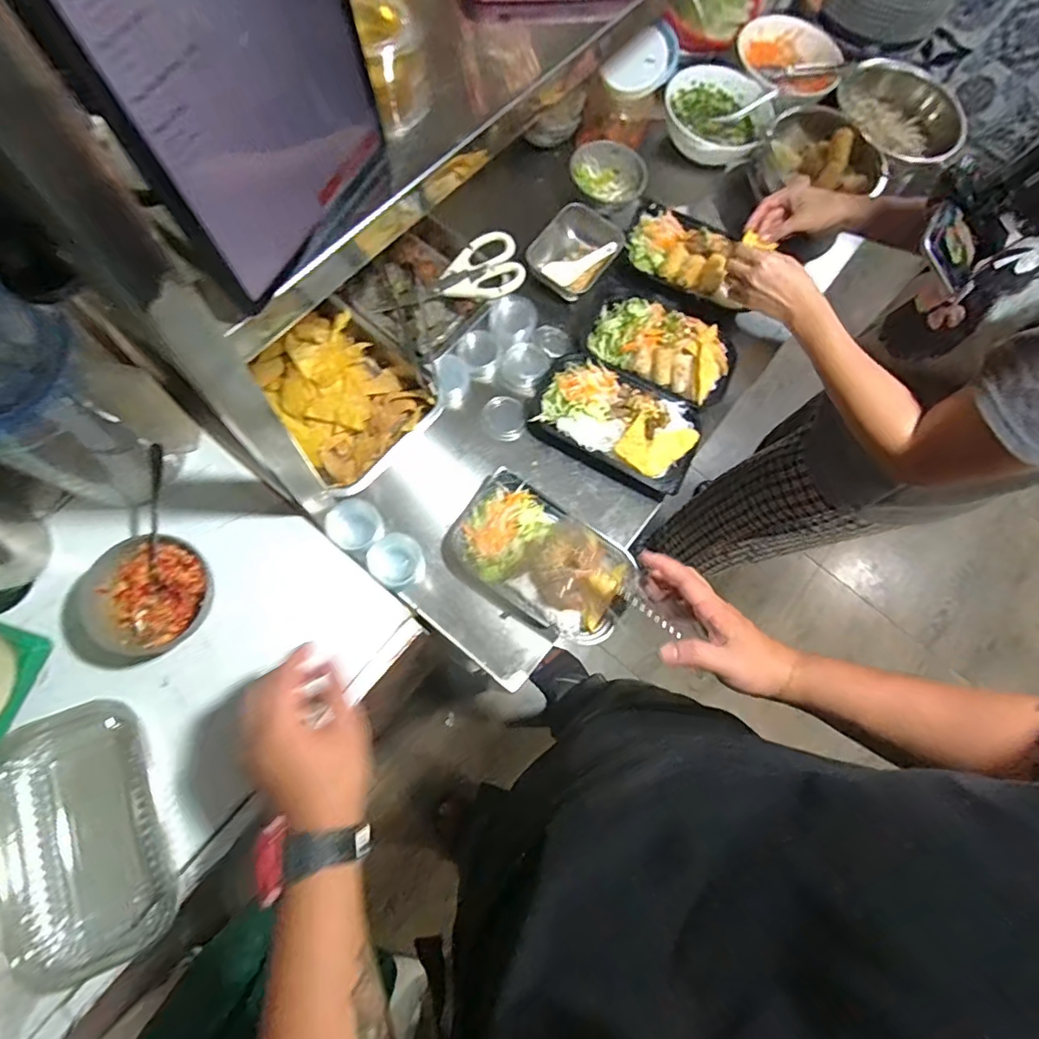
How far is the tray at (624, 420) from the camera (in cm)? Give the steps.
Endpoints: (540, 388), (689, 463)
Actual span ≈ 22.4 cm
Span in pixels = √((689 - 540)² + (463 - 388)²) = 167 px
Focal length ≈ 540 px
Distance from the camera = focal length × actual span / span in pixels = 540 × 22.4 / 167 = 72.4 cm
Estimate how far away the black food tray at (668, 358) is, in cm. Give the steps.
Endpoints: (596, 313), (729, 375)
Actual span ≈ 20.5 cm
Span in pixels = √((729 - 596)² + (375 - 313)²) = 147 px
Distance from the camera = focal length × actual span / span in pixels = 540 × 20.5 / 147 = 75.3 cm
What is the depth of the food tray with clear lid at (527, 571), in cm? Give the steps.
Endpoints: (463, 511), (618, 617)
Actual span ≈ 22.8 cm
Span in pixels = √((618 - 463)² + (617 - 511)²) = 188 px
Distance from the camera = focal length × actual span / span in pixels = 540 × 22.8 / 188 = 65.5 cm
